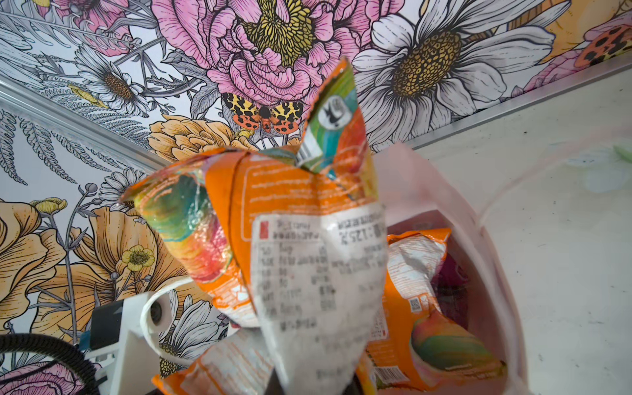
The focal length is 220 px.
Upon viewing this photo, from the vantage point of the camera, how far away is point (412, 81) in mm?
370

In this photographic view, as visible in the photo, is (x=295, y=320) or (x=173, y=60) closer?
(x=295, y=320)

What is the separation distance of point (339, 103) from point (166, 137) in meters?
0.593

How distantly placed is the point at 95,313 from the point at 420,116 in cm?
52.2

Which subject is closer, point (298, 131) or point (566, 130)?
point (566, 130)

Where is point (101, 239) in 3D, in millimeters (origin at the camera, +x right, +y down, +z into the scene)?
(-464, 63, 493)

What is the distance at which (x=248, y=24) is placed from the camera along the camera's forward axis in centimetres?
31.6

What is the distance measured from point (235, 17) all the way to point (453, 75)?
0.345m

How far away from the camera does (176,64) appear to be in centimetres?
37.5

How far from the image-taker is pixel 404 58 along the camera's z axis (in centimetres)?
33.8

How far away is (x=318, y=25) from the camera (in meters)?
0.310

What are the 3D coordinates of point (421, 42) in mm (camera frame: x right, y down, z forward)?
(161, -225, 318)

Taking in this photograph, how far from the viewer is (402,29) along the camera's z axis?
12.08 inches

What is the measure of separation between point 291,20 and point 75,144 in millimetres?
542

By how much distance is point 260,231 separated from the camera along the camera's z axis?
2.69 inches

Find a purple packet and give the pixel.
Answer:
(449,284)

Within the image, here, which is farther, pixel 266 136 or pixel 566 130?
pixel 266 136

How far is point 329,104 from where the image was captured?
0.072m
